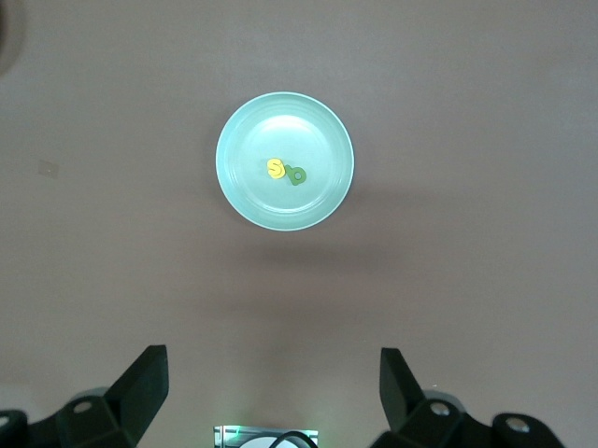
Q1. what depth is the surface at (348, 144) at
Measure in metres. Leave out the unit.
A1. 0.511

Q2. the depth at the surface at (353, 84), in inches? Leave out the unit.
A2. 20.1

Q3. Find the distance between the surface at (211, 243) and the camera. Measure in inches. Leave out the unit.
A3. 22.8

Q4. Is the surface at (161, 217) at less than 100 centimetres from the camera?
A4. Yep.

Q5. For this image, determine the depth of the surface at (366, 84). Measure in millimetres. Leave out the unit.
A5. 511

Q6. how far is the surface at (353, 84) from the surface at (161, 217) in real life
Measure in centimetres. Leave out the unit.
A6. 35.5

